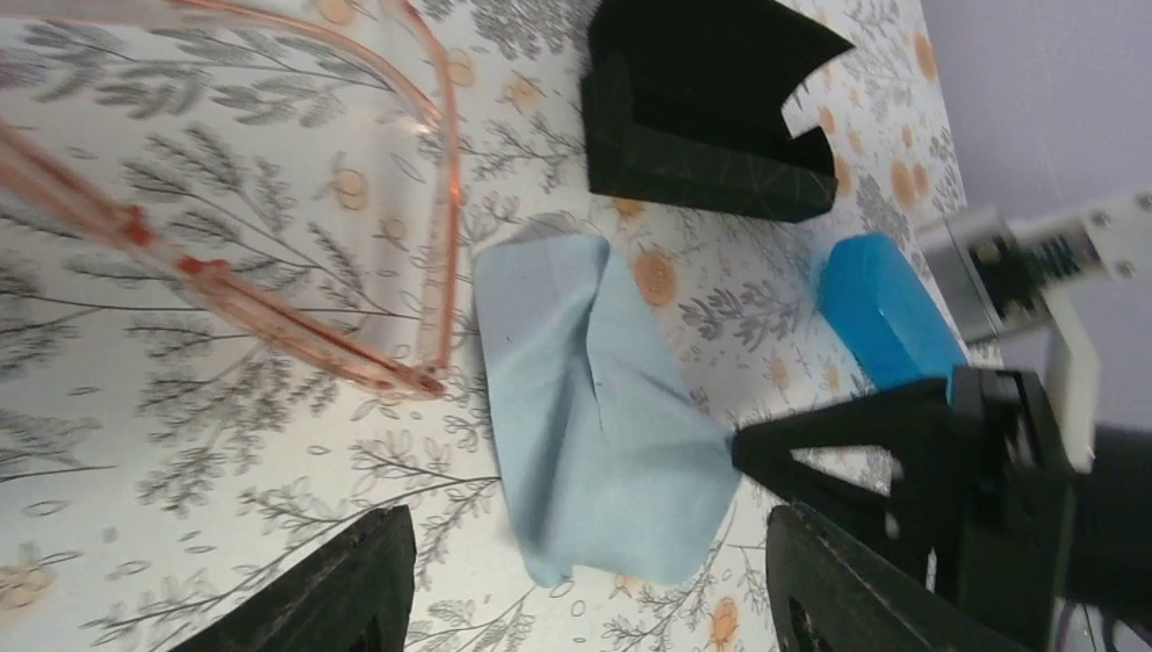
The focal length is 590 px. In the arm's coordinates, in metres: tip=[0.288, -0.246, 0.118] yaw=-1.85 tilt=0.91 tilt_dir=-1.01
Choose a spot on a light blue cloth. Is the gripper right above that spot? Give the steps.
Light blue cloth: at (621, 478)
Where the gripper would land: (356, 492)
Error right in the image ~ 0.100 m
Error up in the image ~ 0.000 m
Image right, in the arm's axes = (cos(yaw), sin(yaw)) = (cos(-1.85), sin(-1.85)) = (-0.276, -0.961)
Image up, in the arm's axes = (-sin(yaw), cos(yaw)) = (0.961, -0.276)
Move = error right * image right + error up * image up = 0.100 * (-0.276, -0.961) + 0.000 * (0.961, -0.276) = (-0.028, -0.096) m
Target = tip + move = (0.288, -0.246) + (-0.028, -0.096) = (0.260, -0.342) m
Length of the move = sqrt((-0.028)**2 + (-0.096)**2) = 0.100 m
Lined up (within 0.02 m)? 0.100 >= 0.02, so no
